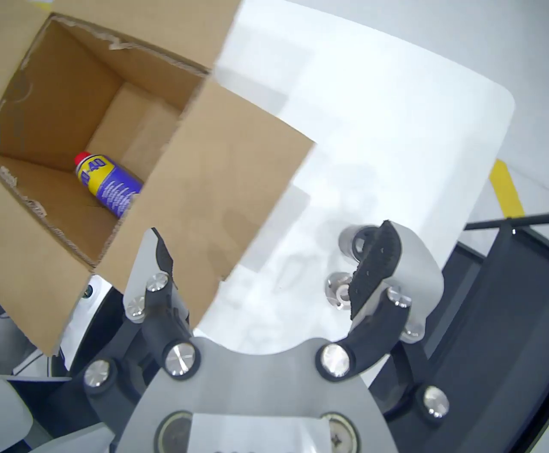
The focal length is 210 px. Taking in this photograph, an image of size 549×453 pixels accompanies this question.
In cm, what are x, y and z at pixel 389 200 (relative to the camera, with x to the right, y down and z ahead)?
(18.9, -3.0, 30.9)

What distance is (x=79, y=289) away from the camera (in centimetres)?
20.4

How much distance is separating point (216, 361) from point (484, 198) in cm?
126.2

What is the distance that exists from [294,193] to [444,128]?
0.850 ft

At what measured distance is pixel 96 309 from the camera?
64.2 centimetres

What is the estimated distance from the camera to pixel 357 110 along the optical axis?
0.32 meters

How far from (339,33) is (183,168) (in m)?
0.37

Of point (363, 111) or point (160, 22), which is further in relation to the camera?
point (363, 111)

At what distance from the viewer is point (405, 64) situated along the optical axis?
0.31m

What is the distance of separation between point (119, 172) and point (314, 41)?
0.40 meters

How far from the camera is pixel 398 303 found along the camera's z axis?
2.70 inches

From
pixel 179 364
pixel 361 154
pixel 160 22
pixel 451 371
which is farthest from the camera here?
pixel 451 371

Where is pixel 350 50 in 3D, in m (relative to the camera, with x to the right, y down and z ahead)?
(0.142, -0.287, 0.326)

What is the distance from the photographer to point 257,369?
0.186 feet

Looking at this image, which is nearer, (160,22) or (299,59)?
(160,22)

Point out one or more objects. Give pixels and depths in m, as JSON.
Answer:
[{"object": "table", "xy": [385, 128], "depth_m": 0.312}, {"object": "can", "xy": [107, 182], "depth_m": 0.311}]

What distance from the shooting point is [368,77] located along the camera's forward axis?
31.9 centimetres

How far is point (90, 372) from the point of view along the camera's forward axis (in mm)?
62
